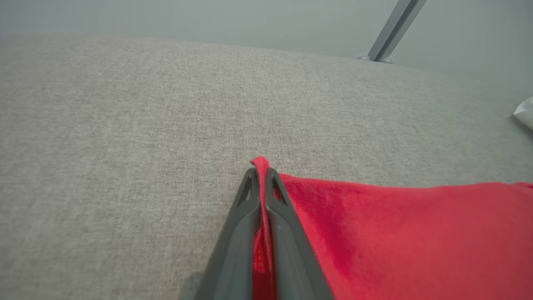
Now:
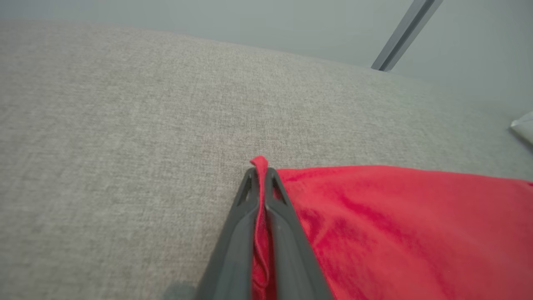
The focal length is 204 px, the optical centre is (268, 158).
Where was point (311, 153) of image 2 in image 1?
[291, 163]
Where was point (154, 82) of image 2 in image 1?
[129, 96]
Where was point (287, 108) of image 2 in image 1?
[268, 114]
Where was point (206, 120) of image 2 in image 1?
[181, 134]
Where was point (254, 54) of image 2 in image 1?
[236, 55]
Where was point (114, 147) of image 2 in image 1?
[86, 171]
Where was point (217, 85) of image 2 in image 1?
[195, 94]
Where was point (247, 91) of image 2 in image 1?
[226, 99]
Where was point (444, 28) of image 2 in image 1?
[443, 10]
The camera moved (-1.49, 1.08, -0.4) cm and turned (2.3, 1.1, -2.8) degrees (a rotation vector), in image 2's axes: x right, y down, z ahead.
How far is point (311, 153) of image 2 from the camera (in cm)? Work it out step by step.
In image 1: (291, 163)
Lens distortion: small
Without the rotation = (291, 163) rotated by (-2.3, -1.1, 2.8) degrees = (287, 172)
Shift in x = 287 - 311 = -24 px
Pixels from centre = 287 - 268 = 19 px
Depth = (focal length * move right - pixels from centre * move ahead) / shift = (204 * (-1.49) - 19 * (-0.4)) / (-24) = (-303.96 - (-7.6)) / (-24) = -296.36 / (-24) = 12.3 cm
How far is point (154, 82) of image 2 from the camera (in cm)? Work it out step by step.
In image 1: (129, 96)
Lens distortion: small
Without the rotation = (129, 96) rotated by (-2.3, -1.1, 2.8) degrees = (128, 97)
Shift in x = 128 - 154 = -26 px
Pixels from centre = 128 - 268 = -140 px
Depth = (focal length * move right - pixels from centre * move ahead) / shift = (204 * (-1.49) - (-140) * (-0.4)) / (-26) = (-303.96 - 56) / (-26) = -359.96 / (-26) = 13.8 cm
